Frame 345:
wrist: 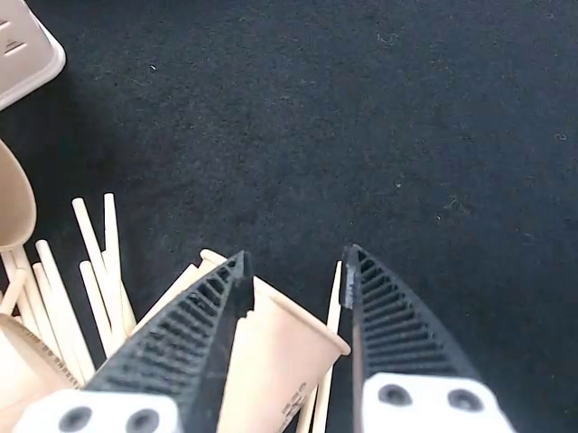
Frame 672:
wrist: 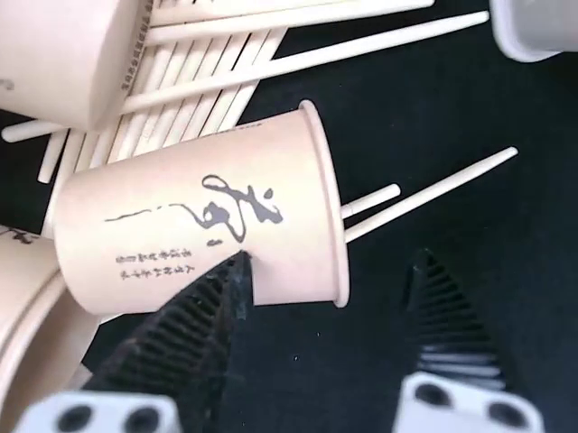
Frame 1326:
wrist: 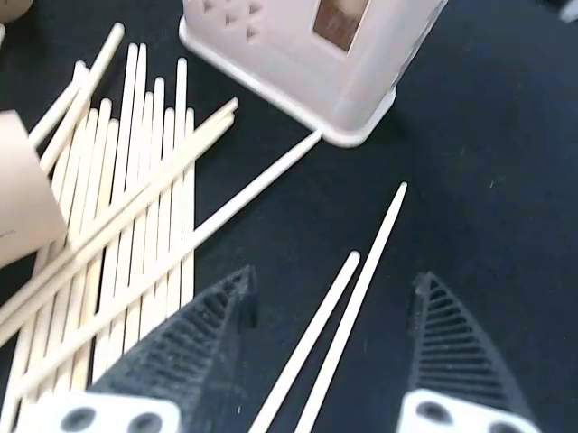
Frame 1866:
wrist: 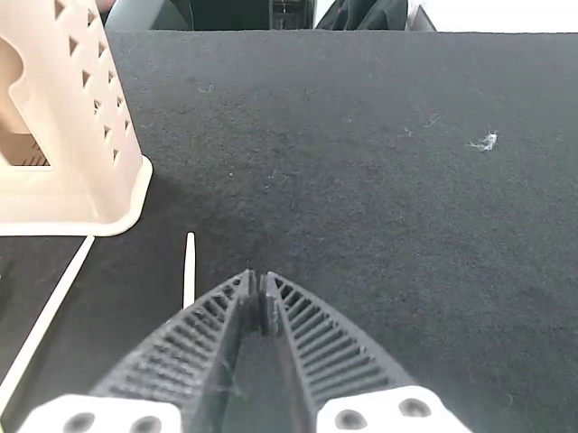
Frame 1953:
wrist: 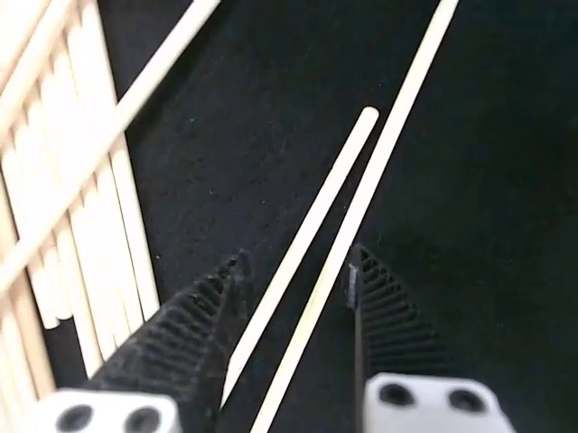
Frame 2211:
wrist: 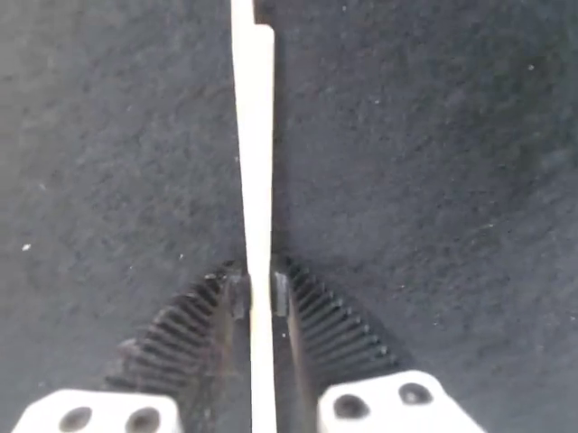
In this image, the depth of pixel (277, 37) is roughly 0.09 meters.
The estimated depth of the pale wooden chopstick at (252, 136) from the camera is 0.10 meters.
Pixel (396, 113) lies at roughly 0.10 meters from the camera.
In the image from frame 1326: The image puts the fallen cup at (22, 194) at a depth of 0.15 meters.
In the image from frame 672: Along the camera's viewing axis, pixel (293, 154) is 0.13 meters out.
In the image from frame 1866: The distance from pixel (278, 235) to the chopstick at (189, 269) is 0.05 meters.
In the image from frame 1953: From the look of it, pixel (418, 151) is 0.14 meters from the camera.
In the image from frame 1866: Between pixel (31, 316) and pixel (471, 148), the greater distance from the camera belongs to pixel (471, 148).
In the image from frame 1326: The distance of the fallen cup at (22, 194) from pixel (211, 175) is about 0.09 meters.
